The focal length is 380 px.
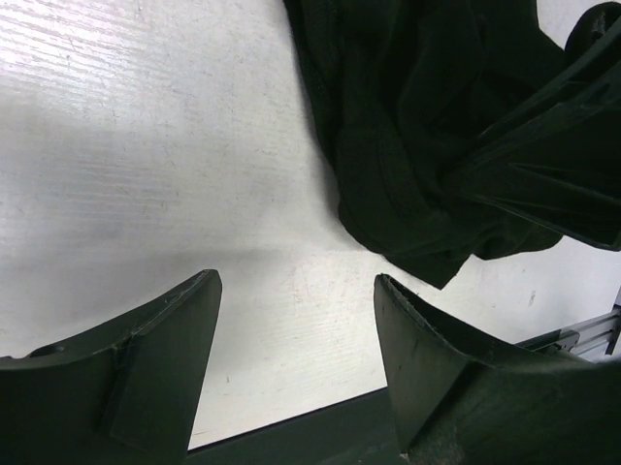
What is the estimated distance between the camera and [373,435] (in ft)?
1.068

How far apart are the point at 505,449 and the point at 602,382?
0.025 meters

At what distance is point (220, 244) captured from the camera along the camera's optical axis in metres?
0.195

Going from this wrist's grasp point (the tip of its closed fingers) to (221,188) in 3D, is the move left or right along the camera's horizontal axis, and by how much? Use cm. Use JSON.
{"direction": "left", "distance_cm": 3.7}

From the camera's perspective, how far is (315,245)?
231 mm

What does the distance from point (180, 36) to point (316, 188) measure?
0.333ft

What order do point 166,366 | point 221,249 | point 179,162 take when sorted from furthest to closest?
point 221,249
point 179,162
point 166,366

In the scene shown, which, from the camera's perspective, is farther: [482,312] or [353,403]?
[482,312]

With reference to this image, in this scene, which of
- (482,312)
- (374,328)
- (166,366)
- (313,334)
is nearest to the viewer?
(166,366)

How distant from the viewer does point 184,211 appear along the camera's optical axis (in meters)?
0.180

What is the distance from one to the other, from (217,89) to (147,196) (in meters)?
0.058

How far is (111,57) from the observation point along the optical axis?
14.6 centimetres

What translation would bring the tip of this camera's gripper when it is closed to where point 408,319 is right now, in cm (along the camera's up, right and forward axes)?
(-0.4, 3.0, -5.2)

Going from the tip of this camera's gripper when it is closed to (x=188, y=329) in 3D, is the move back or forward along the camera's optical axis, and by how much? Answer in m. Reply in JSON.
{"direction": "back", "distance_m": 0.037}

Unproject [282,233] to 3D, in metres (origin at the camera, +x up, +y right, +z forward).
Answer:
(0.002, -0.014, 0.215)

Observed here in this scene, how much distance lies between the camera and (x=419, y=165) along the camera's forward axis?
19.5 cm

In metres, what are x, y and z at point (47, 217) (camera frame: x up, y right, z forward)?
(0.008, -0.103, 0.149)

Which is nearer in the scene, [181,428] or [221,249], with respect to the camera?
[181,428]

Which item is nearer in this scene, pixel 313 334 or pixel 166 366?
pixel 166 366

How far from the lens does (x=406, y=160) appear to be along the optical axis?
7.49 inches

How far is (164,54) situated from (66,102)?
0.042 m

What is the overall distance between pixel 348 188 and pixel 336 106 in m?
0.044

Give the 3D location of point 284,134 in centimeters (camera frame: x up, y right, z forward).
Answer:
(5.3, -1.2, 19.8)

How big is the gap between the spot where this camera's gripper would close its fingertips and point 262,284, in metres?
0.071

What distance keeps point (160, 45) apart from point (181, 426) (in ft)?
0.468

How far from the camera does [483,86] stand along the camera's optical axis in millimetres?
223

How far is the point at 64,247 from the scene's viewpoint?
6.10 inches
